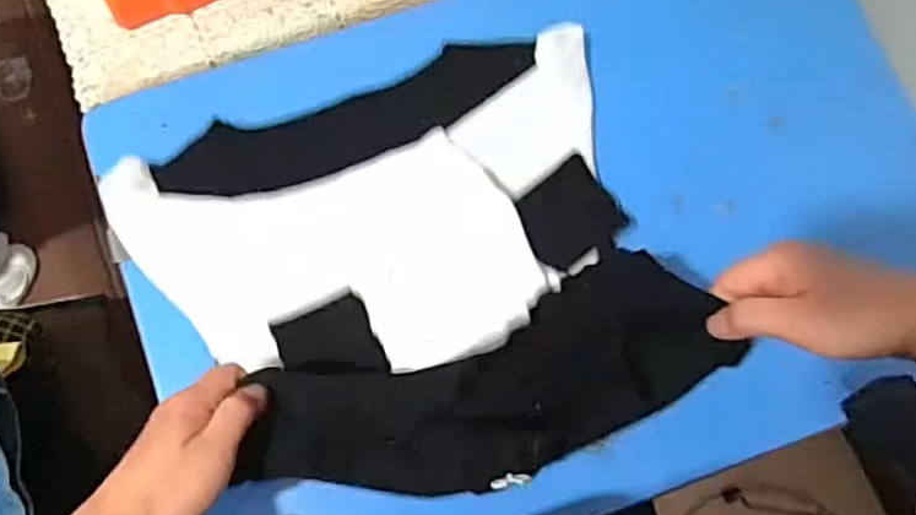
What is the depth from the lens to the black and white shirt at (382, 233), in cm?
49.4
